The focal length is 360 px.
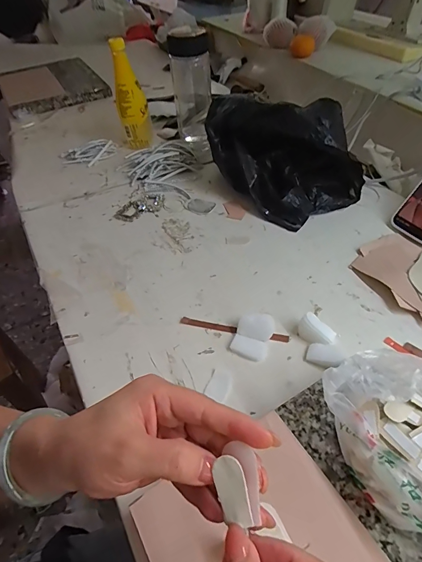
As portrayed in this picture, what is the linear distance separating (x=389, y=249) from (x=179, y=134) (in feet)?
1.732

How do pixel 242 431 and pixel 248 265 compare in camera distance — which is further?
pixel 248 265

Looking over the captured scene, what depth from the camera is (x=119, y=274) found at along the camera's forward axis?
21.62 inches

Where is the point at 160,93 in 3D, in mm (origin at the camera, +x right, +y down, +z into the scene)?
(-164, -612, 1173)

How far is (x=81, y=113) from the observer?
3.404 ft

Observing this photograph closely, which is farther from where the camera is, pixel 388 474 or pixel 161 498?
pixel 161 498

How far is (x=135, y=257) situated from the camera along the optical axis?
22.54 inches

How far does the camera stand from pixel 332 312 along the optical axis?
47.9cm

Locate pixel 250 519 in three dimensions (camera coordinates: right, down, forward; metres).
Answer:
(0.021, 0.130, 0.197)

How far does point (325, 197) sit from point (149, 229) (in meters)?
0.311

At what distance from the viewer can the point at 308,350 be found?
0.431m

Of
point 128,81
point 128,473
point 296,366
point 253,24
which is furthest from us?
point 253,24

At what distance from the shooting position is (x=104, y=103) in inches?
42.92

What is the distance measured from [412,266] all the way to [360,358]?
23.9cm

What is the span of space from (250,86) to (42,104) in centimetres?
62.0

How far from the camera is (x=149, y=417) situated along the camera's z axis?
22.3 centimetres

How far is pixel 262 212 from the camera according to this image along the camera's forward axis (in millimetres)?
629

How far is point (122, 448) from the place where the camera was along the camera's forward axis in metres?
0.206

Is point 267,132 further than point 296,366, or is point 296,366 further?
point 267,132

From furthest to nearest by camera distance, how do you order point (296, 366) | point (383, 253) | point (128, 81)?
point (128, 81) > point (383, 253) > point (296, 366)

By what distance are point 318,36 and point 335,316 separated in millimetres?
887

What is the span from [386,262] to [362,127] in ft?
1.290

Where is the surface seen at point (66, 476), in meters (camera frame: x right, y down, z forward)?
(-0.091, 0.123, 0.226)
